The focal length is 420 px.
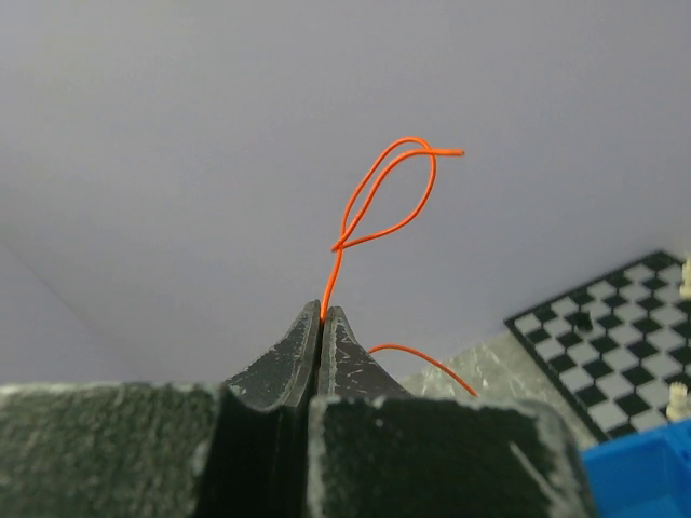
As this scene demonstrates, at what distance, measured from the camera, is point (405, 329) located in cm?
77.5

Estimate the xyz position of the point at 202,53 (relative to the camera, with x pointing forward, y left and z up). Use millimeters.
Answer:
(516, 174, 257)

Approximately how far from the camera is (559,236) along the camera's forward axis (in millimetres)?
725

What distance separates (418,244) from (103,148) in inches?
18.90

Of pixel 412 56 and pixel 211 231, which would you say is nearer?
pixel 412 56

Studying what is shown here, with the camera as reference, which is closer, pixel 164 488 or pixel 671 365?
pixel 164 488

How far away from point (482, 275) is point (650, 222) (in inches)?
12.20

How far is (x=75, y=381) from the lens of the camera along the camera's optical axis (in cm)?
60.7

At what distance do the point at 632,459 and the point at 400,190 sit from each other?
1.445 ft

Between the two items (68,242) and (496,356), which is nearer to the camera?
(68,242)

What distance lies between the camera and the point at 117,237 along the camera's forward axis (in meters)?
0.624

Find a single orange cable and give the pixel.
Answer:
[389,194]

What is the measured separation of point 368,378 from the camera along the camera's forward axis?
8.3cm

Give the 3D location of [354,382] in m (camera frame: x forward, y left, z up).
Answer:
(0.080, -0.002, -0.023)

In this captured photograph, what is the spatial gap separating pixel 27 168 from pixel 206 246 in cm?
25.1

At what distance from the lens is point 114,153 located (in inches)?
22.23

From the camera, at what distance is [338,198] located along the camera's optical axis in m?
0.640

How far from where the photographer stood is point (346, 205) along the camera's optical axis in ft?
2.123
